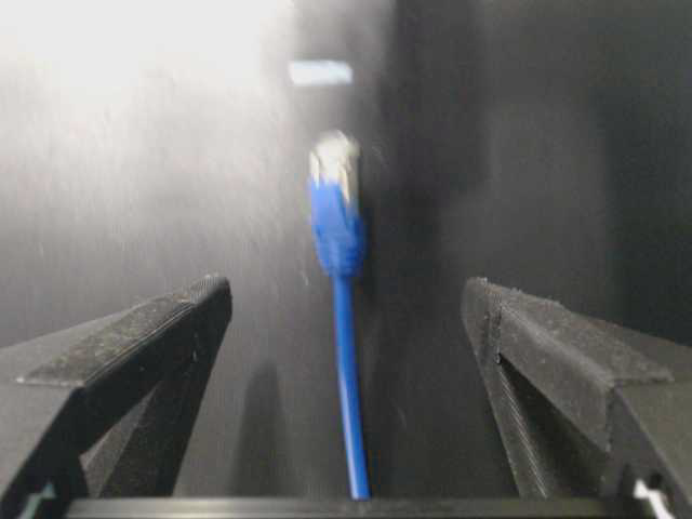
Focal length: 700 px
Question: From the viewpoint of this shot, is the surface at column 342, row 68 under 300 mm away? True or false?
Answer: true

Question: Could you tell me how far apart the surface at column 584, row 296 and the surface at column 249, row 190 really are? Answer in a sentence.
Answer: I'd say 95 mm.

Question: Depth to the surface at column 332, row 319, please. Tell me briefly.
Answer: Somewhere near 185 mm.

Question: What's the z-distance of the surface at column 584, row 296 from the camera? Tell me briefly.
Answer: Roughly 184 mm.

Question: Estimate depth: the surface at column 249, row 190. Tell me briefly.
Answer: Approximately 195 mm.

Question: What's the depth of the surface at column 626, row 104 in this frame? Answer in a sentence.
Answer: The camera is 197 mm from the surface at column 626, row 104.

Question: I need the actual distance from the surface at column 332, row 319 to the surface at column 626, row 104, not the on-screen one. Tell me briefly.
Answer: About 103 mm, straight-line.

